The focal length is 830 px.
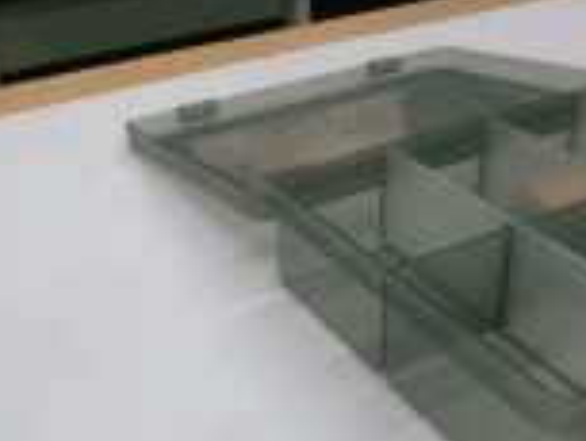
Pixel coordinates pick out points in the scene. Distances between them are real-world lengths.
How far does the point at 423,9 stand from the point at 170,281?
447mm

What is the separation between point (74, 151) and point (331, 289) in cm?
18.6

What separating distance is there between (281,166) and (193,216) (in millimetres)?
47

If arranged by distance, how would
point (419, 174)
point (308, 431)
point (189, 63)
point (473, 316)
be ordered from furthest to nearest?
1. point (189, 63)
2. point (419, 174)
3. point (473, 316)
4. point (308, 431)

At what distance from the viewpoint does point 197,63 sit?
1.862 feet

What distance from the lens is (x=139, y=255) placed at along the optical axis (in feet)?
1.048

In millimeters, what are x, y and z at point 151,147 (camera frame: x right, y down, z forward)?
(-66, -34, 376)

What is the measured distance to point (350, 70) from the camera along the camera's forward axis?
0.458 meters

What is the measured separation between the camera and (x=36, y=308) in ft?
0.941

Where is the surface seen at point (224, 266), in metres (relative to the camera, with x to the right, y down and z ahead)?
(-0.027, 0.017, 0.312)

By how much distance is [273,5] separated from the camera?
178.8 centimetres

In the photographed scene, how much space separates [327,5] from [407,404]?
5.499 feet

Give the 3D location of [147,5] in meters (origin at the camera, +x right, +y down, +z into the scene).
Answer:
(-0.304, -0.447, 1.692)

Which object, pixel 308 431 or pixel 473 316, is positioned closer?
pixel 308 431

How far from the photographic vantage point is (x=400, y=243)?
0.301 metres

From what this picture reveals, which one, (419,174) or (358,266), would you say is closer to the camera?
(358,266)

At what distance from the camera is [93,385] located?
25.3 cm

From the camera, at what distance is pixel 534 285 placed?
25.3 centimetres

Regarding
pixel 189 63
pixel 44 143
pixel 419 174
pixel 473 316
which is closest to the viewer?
pixel 473 316

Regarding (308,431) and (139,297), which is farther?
(139,297)

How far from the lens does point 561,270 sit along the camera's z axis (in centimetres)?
24.3

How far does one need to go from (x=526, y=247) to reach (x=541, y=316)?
0.021m

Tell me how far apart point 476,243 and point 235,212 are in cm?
12.5
